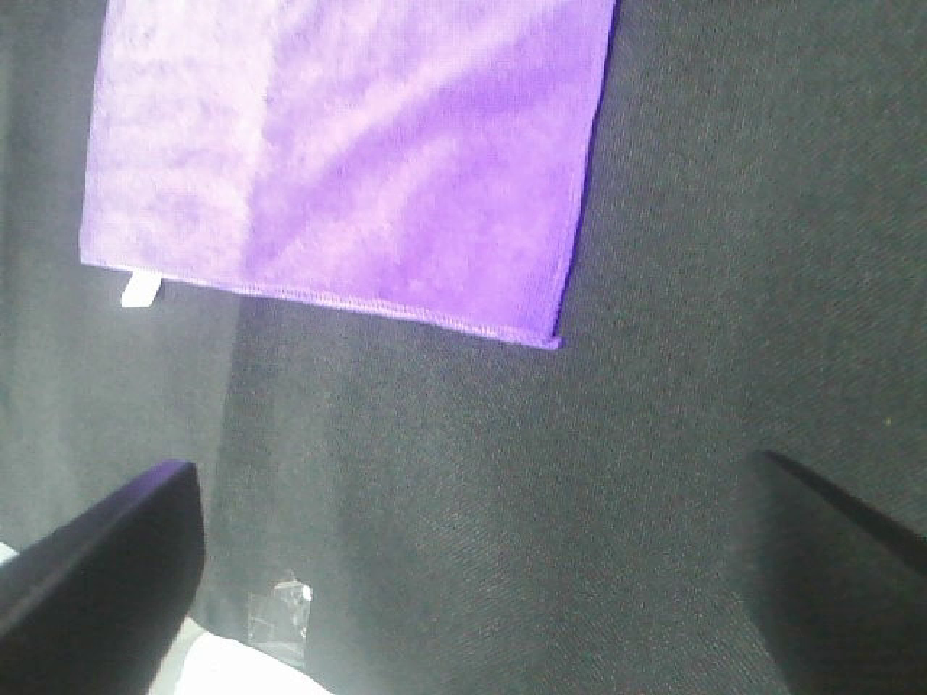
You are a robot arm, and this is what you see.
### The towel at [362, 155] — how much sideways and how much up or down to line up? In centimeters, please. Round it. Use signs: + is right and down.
(-4, -3)

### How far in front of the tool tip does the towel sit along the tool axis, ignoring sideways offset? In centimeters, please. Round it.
23

